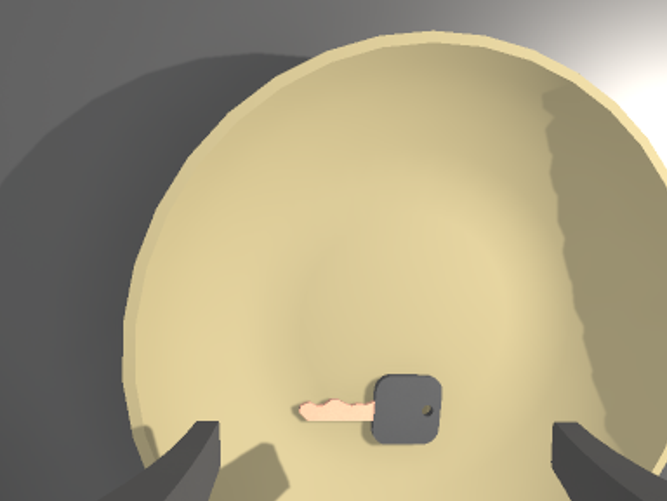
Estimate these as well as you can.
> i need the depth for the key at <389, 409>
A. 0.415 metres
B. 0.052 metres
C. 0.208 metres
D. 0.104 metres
C.
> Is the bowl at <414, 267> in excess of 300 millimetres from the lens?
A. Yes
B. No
B.
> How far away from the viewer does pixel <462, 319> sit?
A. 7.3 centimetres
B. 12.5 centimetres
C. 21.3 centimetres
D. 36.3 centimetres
C.
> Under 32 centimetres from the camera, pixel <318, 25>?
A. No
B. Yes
B.
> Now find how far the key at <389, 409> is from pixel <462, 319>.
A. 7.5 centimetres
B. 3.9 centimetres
B.
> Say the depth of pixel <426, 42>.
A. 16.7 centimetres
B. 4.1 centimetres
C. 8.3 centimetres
A.
